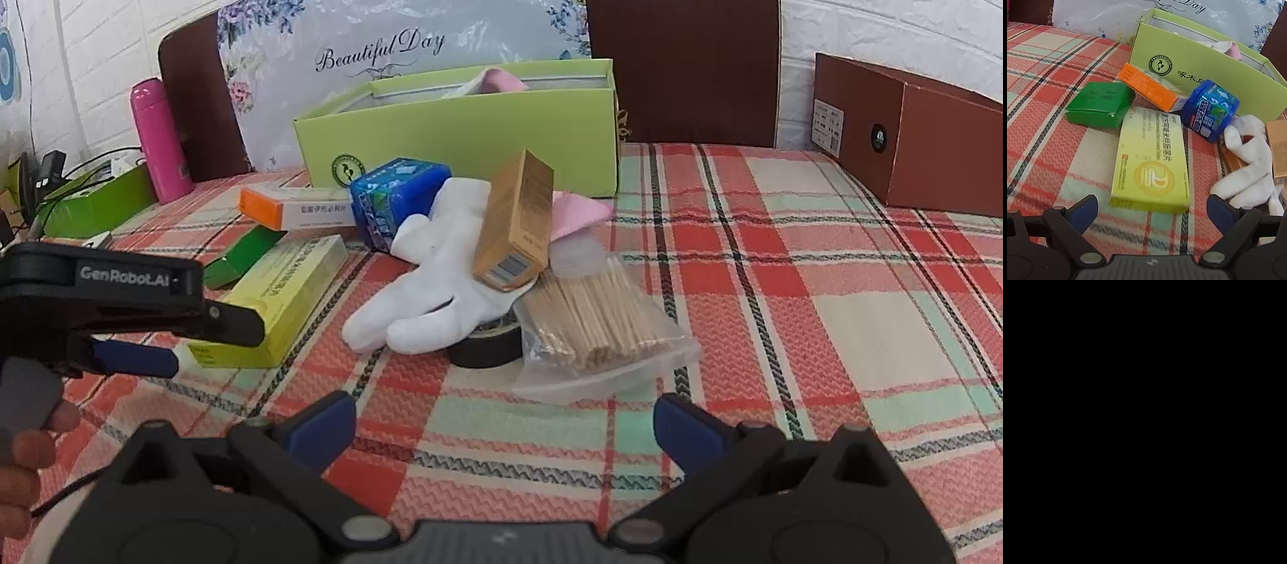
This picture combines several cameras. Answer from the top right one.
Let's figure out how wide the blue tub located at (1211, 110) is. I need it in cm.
Around 5.8 cm

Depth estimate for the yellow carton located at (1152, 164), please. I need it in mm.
Around 183 mm

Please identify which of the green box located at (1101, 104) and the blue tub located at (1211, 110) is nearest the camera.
The green box

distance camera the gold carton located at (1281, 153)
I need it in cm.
Around 21.5 cm

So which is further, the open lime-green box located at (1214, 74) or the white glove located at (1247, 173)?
The open lime-green box

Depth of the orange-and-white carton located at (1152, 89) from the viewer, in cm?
Around 19.7 cm

